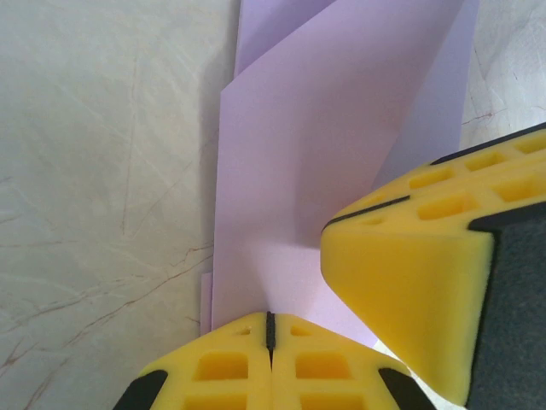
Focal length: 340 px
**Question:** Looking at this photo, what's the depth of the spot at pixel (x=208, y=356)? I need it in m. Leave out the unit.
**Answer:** 0.070

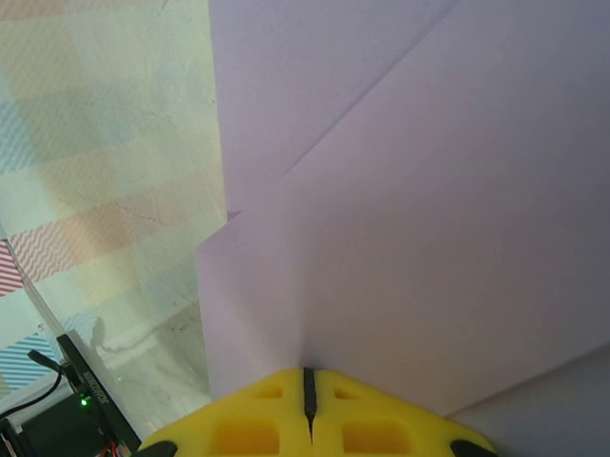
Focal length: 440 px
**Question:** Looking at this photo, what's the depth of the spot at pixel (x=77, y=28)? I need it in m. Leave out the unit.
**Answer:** 0.115

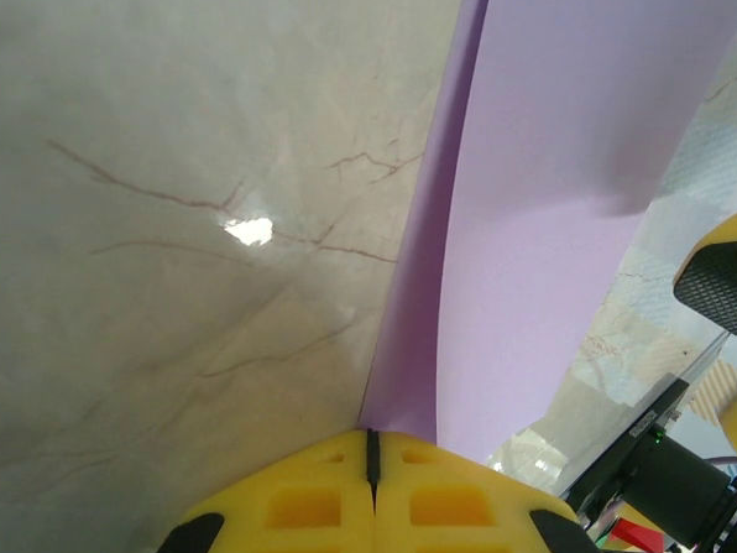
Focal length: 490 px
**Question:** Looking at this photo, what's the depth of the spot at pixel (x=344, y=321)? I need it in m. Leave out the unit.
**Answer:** 0.073

